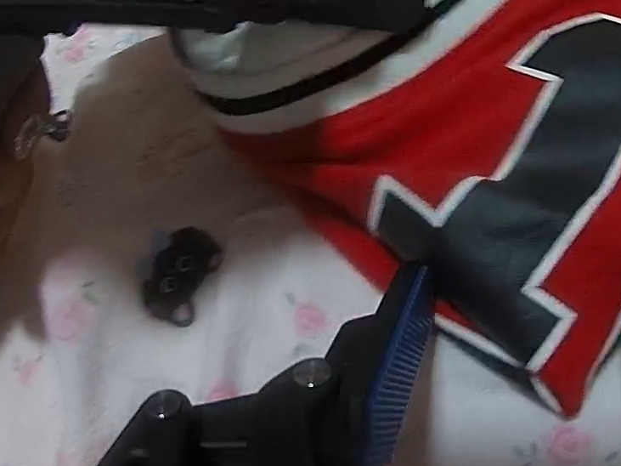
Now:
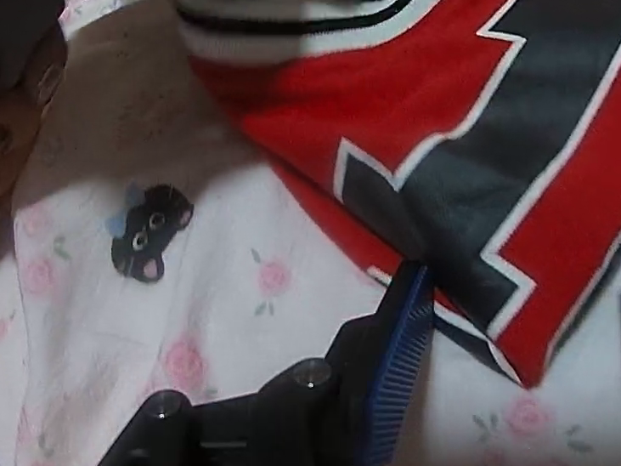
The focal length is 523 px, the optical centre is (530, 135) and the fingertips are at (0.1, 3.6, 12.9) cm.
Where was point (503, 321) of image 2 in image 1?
[545, 353]
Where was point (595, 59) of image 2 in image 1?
out of view
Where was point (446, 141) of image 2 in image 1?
[487, 181]
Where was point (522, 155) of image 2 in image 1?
[559, 189]
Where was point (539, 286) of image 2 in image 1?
[579, 317]
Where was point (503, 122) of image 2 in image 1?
[541, 160]
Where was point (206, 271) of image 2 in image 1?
[239, 313]
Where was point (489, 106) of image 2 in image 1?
[528, 147]
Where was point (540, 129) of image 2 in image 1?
[577, 166]
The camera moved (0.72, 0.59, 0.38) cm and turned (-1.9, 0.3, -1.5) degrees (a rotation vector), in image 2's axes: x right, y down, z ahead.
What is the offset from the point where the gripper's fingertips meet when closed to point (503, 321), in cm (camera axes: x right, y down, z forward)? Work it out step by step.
In image 1: (545, 353)
Lens distortion: significant, but it mostly cancels in the depth
Without the rotation = (545, 353) rotated by (1.9, -0.3, 1.5) degrees = (537, 333)
Disparity in x = 537 - 503 = 34 px
Pixels from centre = 537 - 530 = 7 px
Depth = (focal length * move right - pixels from centre * move ahead) / disparity = (523 * 0.72 - 7 * 0.38) / 34 = (376.56 - 2.66) / 34 = 373.9 / 34 = 11.0 cm
Right of the camera ≈ -0.6 cm
Down from the camera ≈ 4.1 cm
From the fingertips = (right, down, depth) - fingertips = (-0.6, 4.1, 11.0) - (0.1, 3.6, 12.9) = (-0.7, 0.5, -1.9) cm
Between the fingers? yes
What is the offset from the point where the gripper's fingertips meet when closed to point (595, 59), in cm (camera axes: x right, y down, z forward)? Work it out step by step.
In image 1: out of view, so can't triangulate
Depth ≈ 14.2 cm
Right of the camera = (x - centre x) * depth / focal length = (595 - 530) * 14.2 / 523 = 1.8 cm
Down from the camera = (y - centre y) * depth / focal length = (59 - 135) * 14.2 / 523 = -2.1 cm
From the fingertips = (right, down, depth) - fingertips = (1.8, -2.1, 14.2) - (0.1, 3.6, 12.9) = (1.7, -5.7, 1.3) cm
Between the fingers? no
